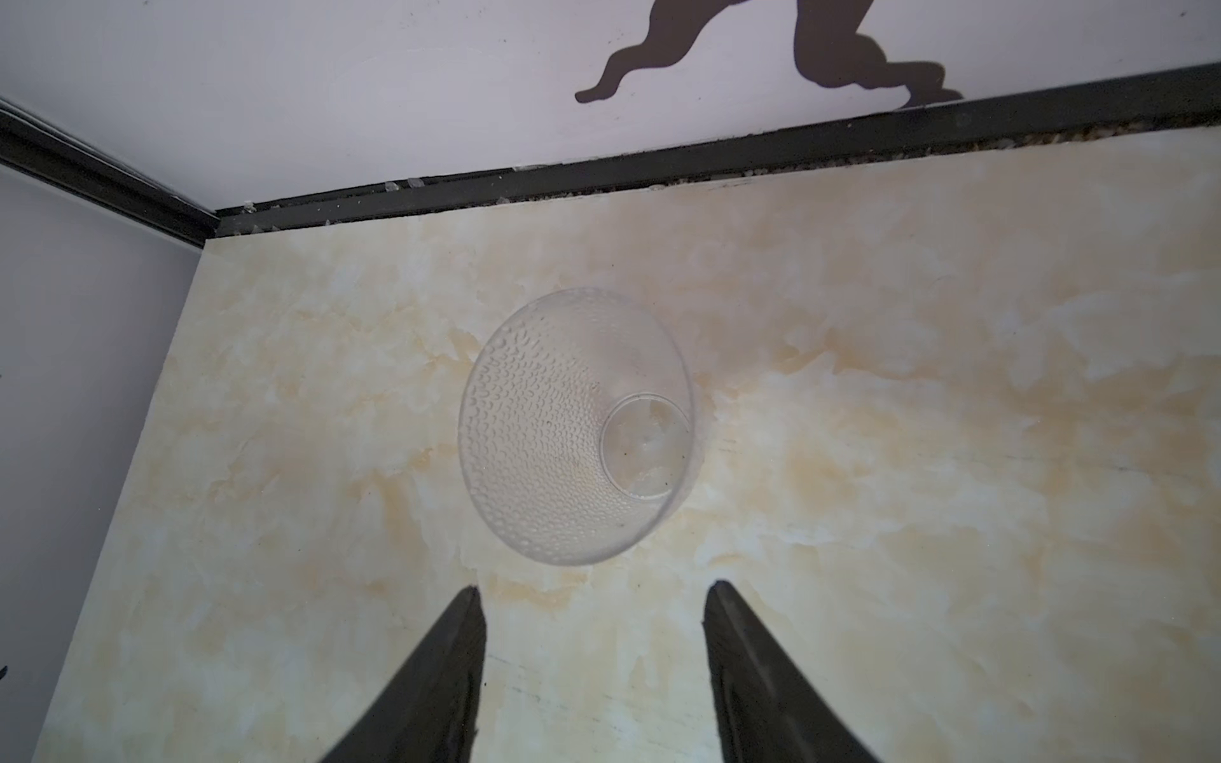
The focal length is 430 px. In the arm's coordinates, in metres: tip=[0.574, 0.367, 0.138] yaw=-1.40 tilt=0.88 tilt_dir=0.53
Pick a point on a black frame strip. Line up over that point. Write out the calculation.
Black frame strip: pixel (989, 131)
Going straight down, the gripper lands at: (687, 562)
Gap right in the picture ~ 0.158 m
Gap up in the picture ~ 0.183 m
Picture right, in the arm's axes = (cos(yaw), sin(yaw)) = (cos(-1.40), sin(-1.40)) = (0.170, -0.985)
Picture up, in the arm's axes = (-sin(yaw), cos(yaw)) = (0.985, 0.170)
Move = gap right * picture right + gap up * picture up = 0.158 * (0.170, -0.985) + 0.183 * (0.985, 0.170) = (0.207, -0.125) m
Goal = tip + move = (0.574, 0.367) + (0.207, -0.125) = (0.781, 0.242) m
Distance to move = sqrt(0.207**2 + (-0.125)**2) = 0.242 m
Lined up before moving (within 0.02 m)? 0.242 >= 0.02, so no
